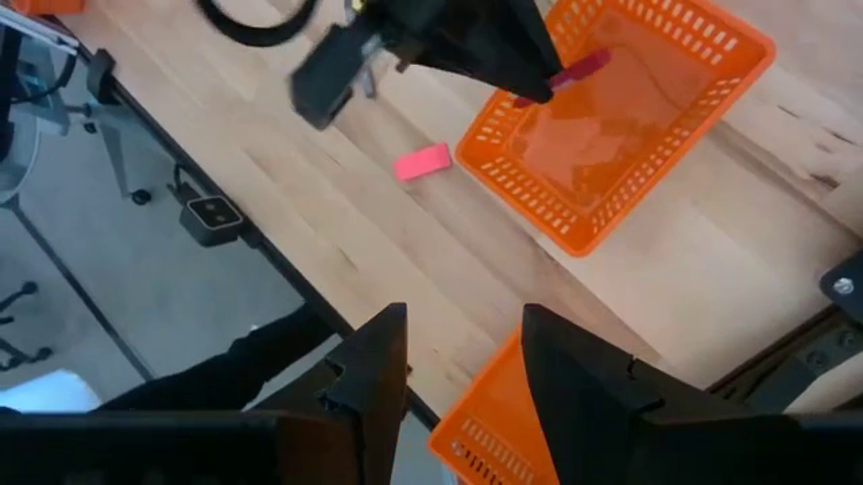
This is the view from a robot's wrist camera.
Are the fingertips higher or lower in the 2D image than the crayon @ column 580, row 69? lower
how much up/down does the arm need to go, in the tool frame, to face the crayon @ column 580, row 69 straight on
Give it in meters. up 0.065 m
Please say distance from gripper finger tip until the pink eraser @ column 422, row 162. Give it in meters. about 0.278 m
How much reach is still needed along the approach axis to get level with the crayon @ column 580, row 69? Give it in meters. about 0.234 m
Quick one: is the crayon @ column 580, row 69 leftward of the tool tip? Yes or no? no
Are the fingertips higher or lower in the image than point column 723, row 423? higher
